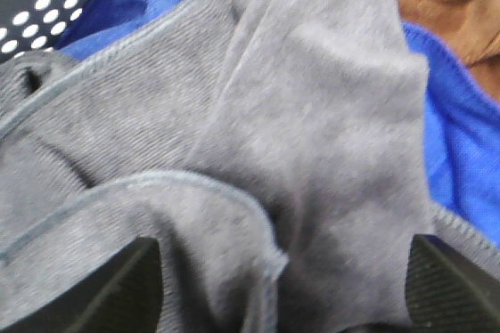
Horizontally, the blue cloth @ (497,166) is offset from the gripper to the right.
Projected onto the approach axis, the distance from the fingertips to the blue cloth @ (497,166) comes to 9 cm.
